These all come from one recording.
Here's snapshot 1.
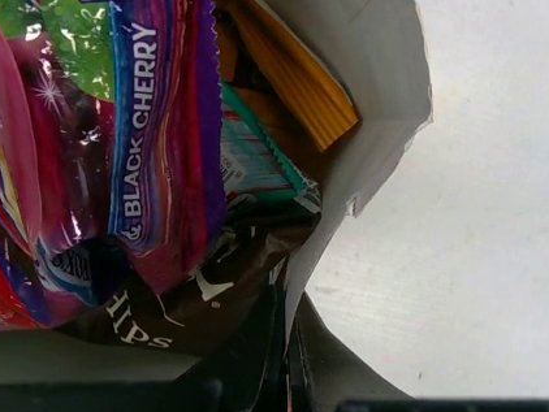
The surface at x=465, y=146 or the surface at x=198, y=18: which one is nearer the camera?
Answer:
The surface at x=198, y=18.
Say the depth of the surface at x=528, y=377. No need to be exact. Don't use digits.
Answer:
Three hundred ninety-nine millimetres.
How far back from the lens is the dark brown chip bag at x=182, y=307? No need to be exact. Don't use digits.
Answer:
One hundred seventy-three millimetres.
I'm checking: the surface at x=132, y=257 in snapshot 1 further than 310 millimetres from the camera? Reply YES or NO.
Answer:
NO.
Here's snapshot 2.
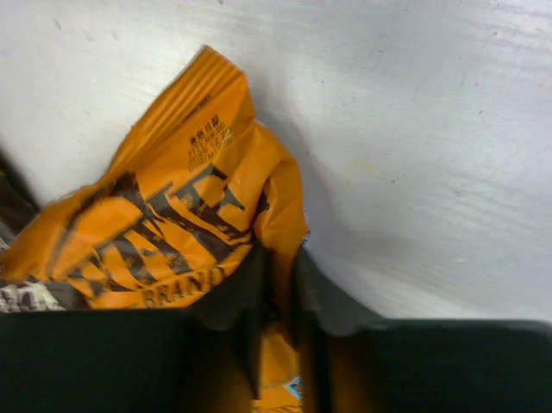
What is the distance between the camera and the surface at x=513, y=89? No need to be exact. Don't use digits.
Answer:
One hundred three millimetres.
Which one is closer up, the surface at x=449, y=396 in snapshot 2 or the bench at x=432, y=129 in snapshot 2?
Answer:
The surface at x=449, y=396 in snapshot 2.
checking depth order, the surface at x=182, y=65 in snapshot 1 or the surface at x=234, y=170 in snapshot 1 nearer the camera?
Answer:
The surface at x=182, y=65 in snapshot 1.
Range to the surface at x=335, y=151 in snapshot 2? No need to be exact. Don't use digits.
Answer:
One hundred thirty millimetres.
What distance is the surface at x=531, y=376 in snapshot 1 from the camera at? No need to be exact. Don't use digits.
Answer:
Three hundred ninety-nine millimetres.
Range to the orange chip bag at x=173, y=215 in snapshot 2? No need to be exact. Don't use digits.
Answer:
One hundred thirty-one millimetres.
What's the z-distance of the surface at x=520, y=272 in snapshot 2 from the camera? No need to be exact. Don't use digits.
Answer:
One hundred twenty-eight millimetres.
